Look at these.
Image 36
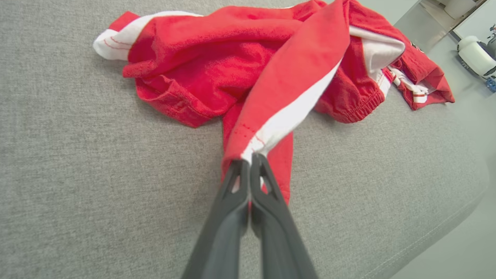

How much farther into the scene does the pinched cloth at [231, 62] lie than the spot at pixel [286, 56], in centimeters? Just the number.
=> 5
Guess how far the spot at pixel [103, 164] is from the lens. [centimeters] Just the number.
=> 14
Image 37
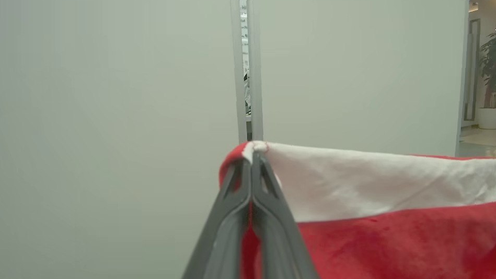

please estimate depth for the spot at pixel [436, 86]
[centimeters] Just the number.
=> 117
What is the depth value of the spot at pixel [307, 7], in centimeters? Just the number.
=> 89
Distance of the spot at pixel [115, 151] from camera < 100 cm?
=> Yes.
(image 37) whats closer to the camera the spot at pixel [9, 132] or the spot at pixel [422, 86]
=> spot at pixel [9, 132]
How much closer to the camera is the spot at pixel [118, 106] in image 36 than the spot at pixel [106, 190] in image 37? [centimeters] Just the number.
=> 53
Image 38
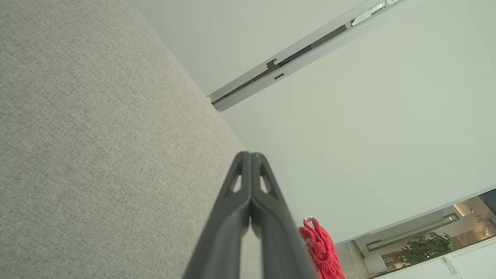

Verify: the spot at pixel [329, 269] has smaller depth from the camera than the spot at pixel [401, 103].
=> Yes.
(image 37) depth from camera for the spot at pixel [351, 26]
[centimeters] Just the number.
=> 96
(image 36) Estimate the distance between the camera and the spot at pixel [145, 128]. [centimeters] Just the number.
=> 17
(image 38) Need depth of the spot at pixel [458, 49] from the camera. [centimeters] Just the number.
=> 86
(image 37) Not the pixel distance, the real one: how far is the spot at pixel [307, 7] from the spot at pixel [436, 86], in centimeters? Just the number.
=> 75
